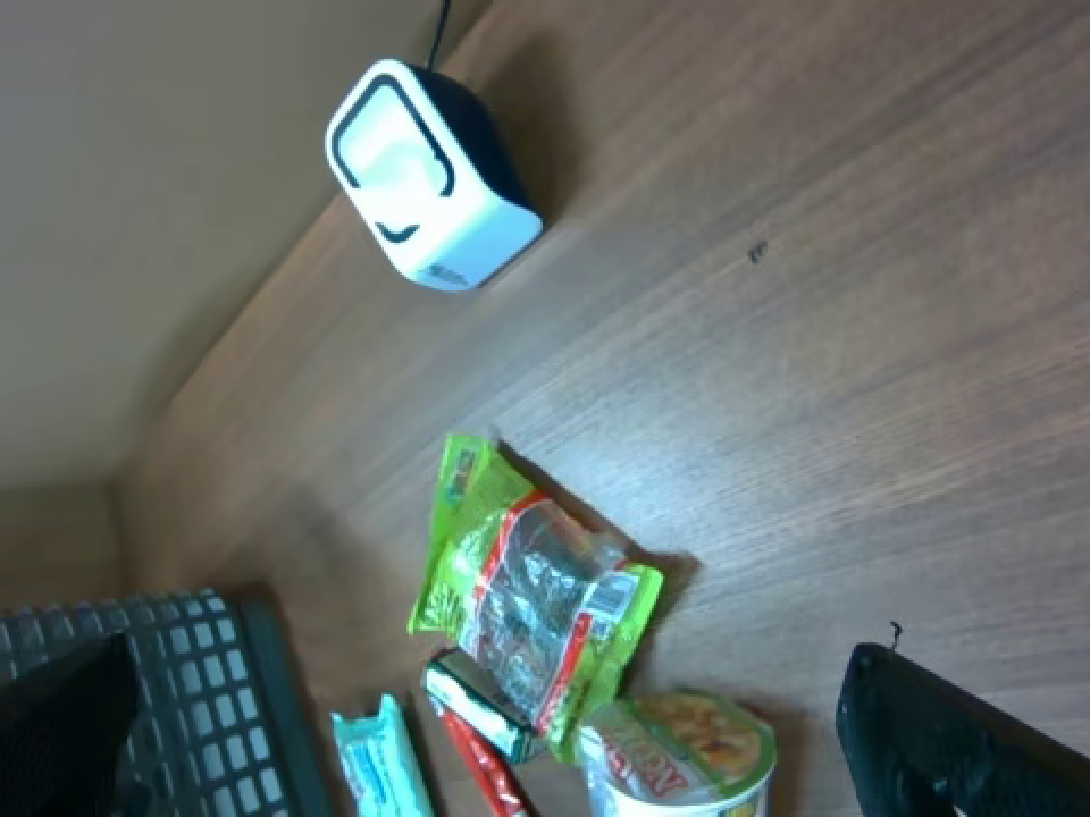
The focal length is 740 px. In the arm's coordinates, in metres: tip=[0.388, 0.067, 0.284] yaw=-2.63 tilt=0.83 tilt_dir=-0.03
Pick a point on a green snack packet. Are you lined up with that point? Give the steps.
Green snack packet: pixel (541, 600)
Going straight down, the gripper lands at: (966, 472)
Offset right in the image ≈ -0.202 m
Offset up in the image ≈ -0.090 m
Image right, in the arm's axes = (cos(yaw), sin(yaw)) = (cos(-2.63), sin(-2.63)) = (-0.872, -0.490)
Image up, in the arm's axes = (-sin(yaw), cos(yaw)) = (0.490, -0.872)
Move = offset right · image right + offset up · image up = -0.202 · (-0.872, -0.490) + (-0.090) · (0.490, -0.872) = (0.132, 0.177) m
Target = tip + move = (0.388, 0.067) + (0.132, 0.177) = (0.520, 0.244) m
Length of the move = √(0.132² + 0.177²) = 0.221 m
Lined up (within 0.02 m)? 0.221 ≥ 0.02, so no
